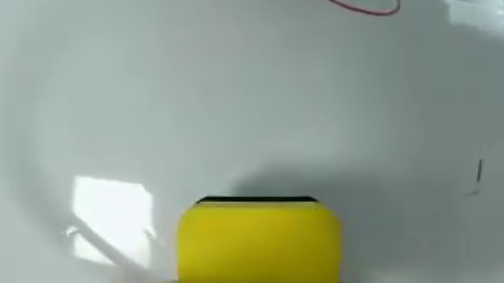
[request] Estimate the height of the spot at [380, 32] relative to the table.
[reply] around 0.0 cm
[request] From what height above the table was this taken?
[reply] around 14.7 cm
